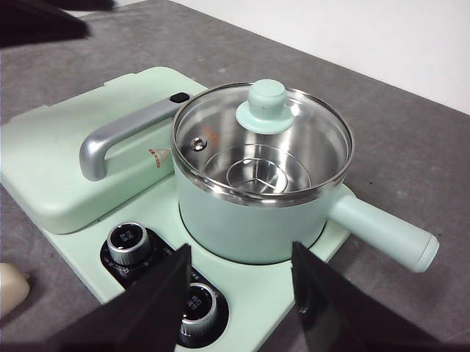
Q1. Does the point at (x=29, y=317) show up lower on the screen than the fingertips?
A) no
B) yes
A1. B) yes

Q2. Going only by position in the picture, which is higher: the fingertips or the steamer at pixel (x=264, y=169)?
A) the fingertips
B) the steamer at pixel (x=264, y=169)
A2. B) the steamer at pixel (x=264, y=169)

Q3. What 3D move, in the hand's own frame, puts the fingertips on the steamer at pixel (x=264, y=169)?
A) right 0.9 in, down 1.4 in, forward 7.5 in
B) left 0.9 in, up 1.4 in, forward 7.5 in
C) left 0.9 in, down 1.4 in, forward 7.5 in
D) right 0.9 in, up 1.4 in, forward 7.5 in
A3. A) right 0.9 in, down 1.4 in, forward 7.5 in

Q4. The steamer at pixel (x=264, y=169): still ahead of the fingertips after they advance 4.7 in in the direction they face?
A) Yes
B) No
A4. A) Yes

